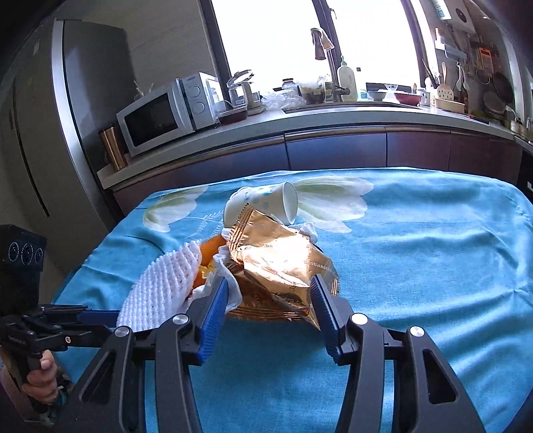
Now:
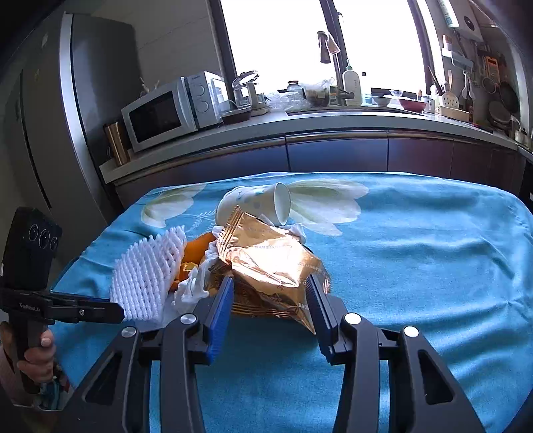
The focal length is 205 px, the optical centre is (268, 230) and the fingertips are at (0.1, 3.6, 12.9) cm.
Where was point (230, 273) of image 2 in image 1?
[241, 273]
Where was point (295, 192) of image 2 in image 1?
[301, 190]
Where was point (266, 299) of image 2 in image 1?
[279, 300]
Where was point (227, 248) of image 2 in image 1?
[237, 246]
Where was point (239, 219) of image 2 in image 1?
[249, 216]
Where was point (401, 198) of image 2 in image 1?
[406, 192]
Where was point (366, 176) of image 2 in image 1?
[370, 172]
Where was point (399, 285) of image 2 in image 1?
[411, 279]
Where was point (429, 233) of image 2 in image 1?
[435, 226]
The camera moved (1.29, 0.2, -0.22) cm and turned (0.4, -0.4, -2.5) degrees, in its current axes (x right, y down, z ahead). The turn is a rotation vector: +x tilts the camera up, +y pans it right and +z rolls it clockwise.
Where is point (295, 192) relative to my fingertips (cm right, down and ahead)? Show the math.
Match in image 1: (301, 190)
Lens distortion: small
Corrected for the turn = (301, 190) rotated by (-0.4, 0.4, 2.5) degrees = (304, 193)
Shift in x = 304 - 295 = 9 px, too small to triangulate
Depth by eye ≈ 30.7 cm
Right of the camera ≈ 4.1 cm
Down from the camera ≈ -5.9 cm
From the fingertips = (right, down, depth) - fingertips = (4.1, -5.9, 30.7) - (0.1, 3.6, 12.9) = (4.0, -9.5, 17.8) cm
Between the fingers? no
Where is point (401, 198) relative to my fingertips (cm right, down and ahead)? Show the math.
Match in image 1: (406, 192)
Lens distortion: too large to triangulate
Depth by eye ≈ 24.5 cm
Right of the camera ≈ 19.1 cm
Down from the camera ≈ -4.7 cm
From the fingertips = (right, down, depth) - fingertips = (19.1, -4.7, 24.5) - (0.1, 3.6, 12.9) = (19.0, -8.3, 11.6) cm
Between the fingers? no
